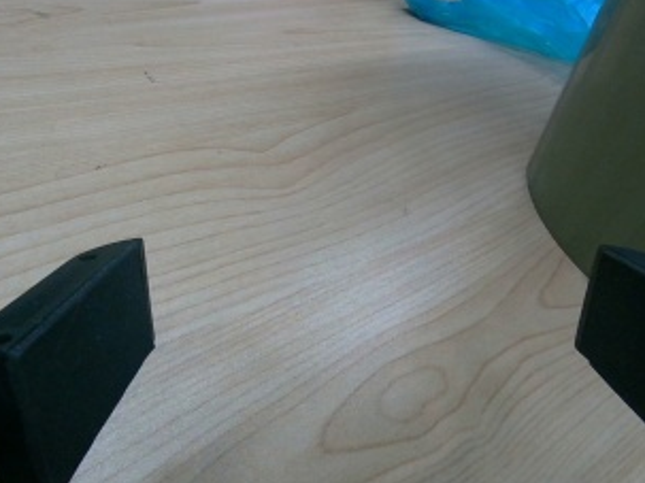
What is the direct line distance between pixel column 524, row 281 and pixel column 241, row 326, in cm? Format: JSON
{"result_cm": 10.6}
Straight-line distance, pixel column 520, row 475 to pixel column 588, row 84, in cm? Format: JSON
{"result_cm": 14.1}
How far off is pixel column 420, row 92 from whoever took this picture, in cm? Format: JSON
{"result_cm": 26.5}
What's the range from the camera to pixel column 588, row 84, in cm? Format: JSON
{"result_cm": 17.4}
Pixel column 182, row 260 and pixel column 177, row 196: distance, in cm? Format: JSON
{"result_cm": 3.2}
